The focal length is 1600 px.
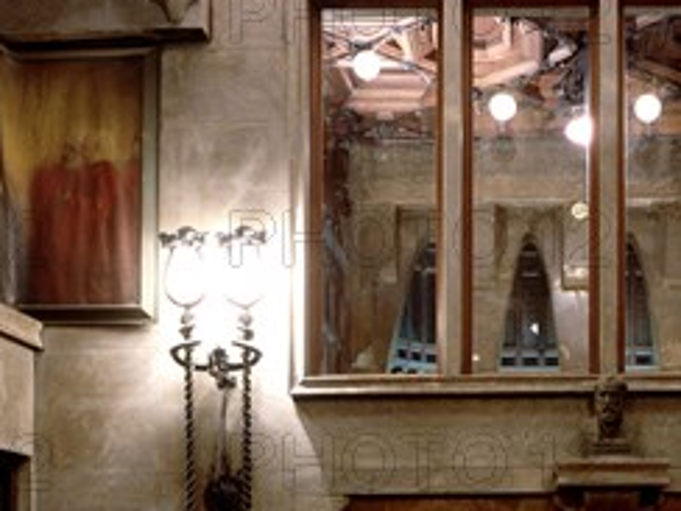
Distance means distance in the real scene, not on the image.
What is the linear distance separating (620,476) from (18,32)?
167 inches

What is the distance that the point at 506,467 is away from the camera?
347 inches

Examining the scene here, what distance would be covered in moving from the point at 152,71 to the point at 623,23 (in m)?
2.73

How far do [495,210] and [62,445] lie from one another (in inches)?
110

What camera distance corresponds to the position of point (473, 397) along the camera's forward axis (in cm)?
888

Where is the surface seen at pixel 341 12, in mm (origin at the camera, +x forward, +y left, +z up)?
(9534, -17, 1417)

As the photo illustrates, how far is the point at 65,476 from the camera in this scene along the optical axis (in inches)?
360

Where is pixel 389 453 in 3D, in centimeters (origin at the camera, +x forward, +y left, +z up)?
(891, -27, -111)

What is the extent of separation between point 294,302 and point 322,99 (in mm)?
1233

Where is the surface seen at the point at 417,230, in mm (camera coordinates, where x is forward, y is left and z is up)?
(9264, -445, 145)

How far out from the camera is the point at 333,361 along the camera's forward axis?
9179mm

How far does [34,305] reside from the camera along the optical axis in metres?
9.27

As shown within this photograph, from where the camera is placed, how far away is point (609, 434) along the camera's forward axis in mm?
8621

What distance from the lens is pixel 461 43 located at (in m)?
9.28

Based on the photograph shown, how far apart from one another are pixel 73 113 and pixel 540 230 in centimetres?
278

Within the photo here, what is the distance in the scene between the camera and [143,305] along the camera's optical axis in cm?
917

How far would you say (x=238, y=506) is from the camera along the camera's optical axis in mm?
8900

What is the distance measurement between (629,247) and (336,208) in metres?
1.71
